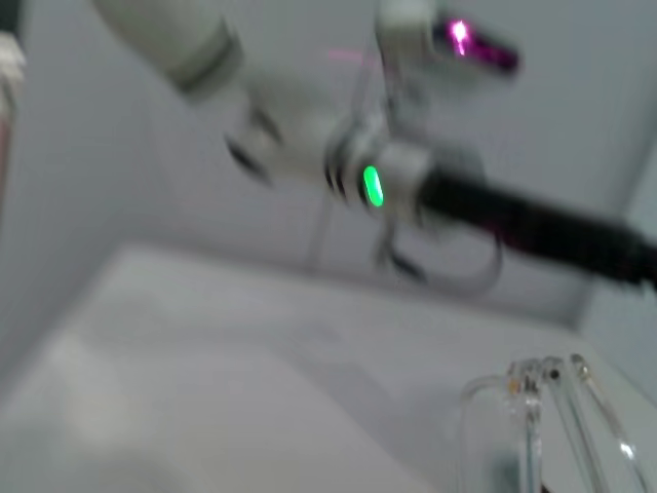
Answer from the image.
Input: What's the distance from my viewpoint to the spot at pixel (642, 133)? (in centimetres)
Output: 74 centimetres
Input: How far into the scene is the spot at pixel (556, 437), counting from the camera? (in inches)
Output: 21 inches
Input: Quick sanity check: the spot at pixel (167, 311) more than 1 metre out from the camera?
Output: no
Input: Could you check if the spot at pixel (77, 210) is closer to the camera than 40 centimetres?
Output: no
